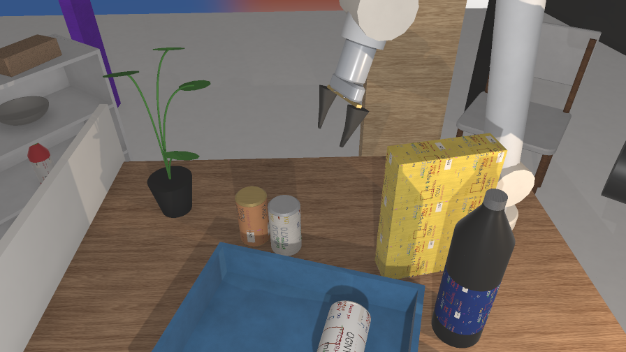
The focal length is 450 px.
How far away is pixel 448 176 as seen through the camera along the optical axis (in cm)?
76.7

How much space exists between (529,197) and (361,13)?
69.7 cm

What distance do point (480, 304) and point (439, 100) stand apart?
1.774 meters

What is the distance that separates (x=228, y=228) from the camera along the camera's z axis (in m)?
1.031

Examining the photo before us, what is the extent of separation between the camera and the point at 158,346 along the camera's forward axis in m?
0.712

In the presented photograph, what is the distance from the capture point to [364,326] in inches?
29.62

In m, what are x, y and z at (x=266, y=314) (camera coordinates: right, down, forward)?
(-0.087, 0.259, 0.841)

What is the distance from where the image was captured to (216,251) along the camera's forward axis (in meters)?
0.871

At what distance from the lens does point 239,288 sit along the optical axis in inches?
35.03

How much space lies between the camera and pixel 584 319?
32.71 inches

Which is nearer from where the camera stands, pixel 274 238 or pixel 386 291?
pixel 386 291

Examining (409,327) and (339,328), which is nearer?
(339,328)

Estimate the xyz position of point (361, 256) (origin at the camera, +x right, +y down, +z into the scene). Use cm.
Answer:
(10.3, 17.2, 95.8)

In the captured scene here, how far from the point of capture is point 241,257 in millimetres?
885

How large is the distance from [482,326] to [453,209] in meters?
0.204

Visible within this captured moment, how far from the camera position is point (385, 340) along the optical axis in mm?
797

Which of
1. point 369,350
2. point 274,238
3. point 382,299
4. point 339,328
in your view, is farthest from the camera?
point 274,238

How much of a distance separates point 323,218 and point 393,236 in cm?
25.7

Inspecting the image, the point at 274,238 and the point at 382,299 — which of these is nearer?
the point at 382,299

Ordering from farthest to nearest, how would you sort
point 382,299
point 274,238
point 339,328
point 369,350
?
point 274,238
point 382,299
point 369,350
point 339,328

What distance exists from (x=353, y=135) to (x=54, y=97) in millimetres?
1732

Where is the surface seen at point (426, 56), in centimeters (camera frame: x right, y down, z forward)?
(55.2, -57.9, 219.0)

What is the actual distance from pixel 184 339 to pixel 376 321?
34.4 centimetres
